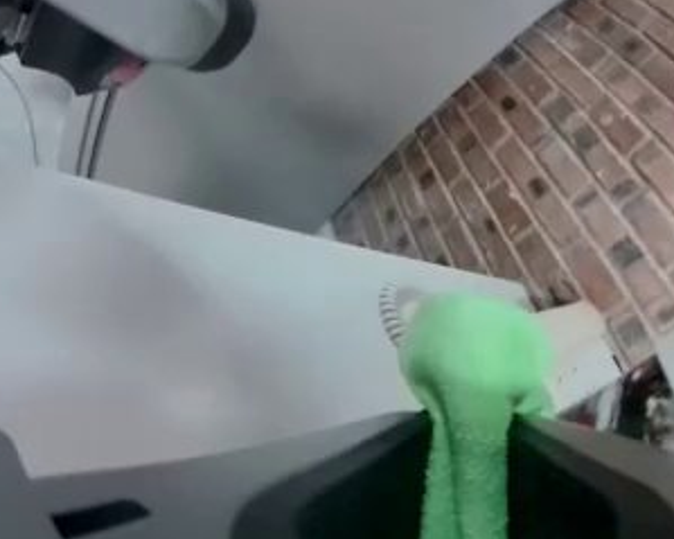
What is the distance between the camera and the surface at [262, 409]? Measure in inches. About 7.1 in.
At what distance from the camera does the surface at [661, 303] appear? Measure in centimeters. The camera is 31.3 cm from the surface at [661, 303].
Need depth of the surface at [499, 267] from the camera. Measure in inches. The camera is 21.0 in from the surface at [499, 267].
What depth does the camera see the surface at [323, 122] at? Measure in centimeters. The camera is 60.2 cm from the surface at [323, 122].
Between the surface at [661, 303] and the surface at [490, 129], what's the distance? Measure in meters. 0.444 m
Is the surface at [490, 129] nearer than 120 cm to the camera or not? Yep.
